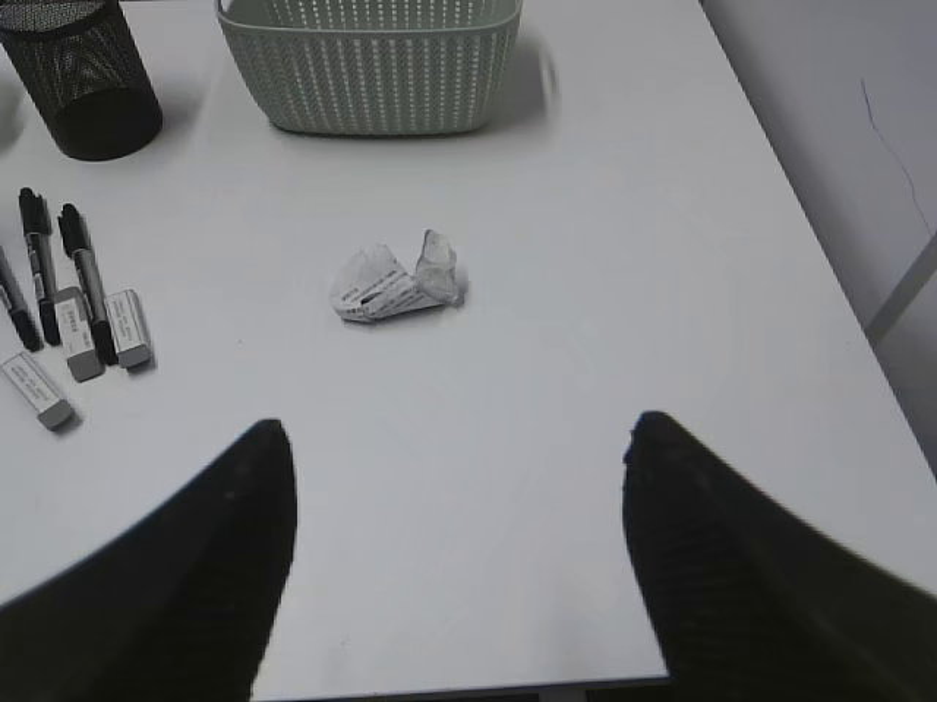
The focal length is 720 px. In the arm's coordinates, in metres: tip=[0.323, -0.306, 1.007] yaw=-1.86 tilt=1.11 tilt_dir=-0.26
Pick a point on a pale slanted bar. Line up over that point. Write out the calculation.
Pale slanted bar: pixel (905, 285)
Going straight down, the gripper lands: below the picture
Error right in the picture: about 0.263 m
Error up in the picture: about 0.234 m
Picture right, in the arm's axes = (cos(yaw), sin(yaw)) = (cos(-1.86), sin(-1.86)) = (-0.285, -0.958)
Picture up, in the arm's axes = (-sin(yaw), cos(yaw)) = (0.958, -0.285)
Move = error right * picture right + error up * picture up = 0.263 * (-0.285, -0.958) + 0.234 * (0.958, -0.285) = (0.149, -0.319) m
New position = tip + move = (0.323, -0.306) + (0.149, -0.319) = (0.472, -0.625) m
Distance to move = sqrt(0.149^2 + (-0.319)^2) = 0.352 m
Lined up before the move (within 0.02 m)? 0.352 >= 0.02, so no
